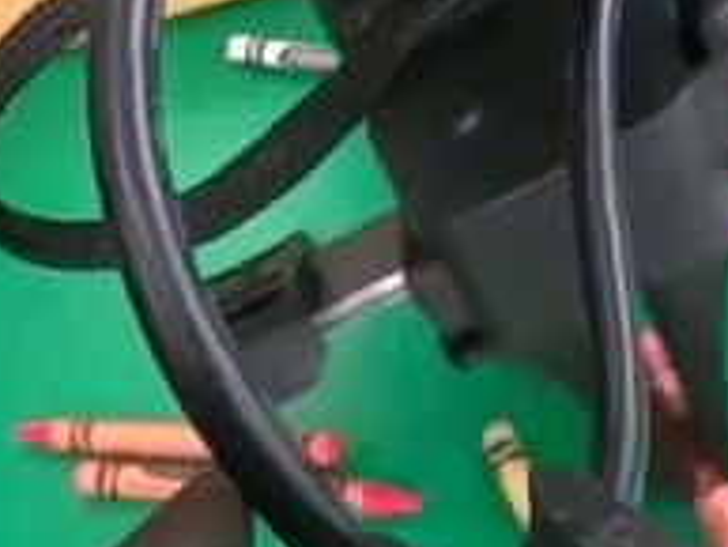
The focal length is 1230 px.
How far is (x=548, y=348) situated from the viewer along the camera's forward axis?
0.252 m

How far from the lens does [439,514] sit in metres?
0.309

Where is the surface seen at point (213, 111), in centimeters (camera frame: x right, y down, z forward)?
(-5.0, -5.3, 40.5)

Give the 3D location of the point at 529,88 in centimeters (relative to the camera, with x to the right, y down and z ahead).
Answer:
(2.7, -3.1, 20.8)

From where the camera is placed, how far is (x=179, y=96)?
0.411 metres

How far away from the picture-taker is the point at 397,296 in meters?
0.265

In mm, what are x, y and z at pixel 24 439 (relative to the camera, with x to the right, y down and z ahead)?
(-94, 46, 334)

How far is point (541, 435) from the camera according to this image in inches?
12.51

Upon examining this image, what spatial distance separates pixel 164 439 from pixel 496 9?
160mm

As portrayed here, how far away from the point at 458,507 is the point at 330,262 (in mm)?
79

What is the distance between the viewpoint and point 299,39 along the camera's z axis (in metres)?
0.419

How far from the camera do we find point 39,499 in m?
0.325

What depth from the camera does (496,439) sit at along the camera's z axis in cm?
31.7

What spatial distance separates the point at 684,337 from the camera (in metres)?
0.270
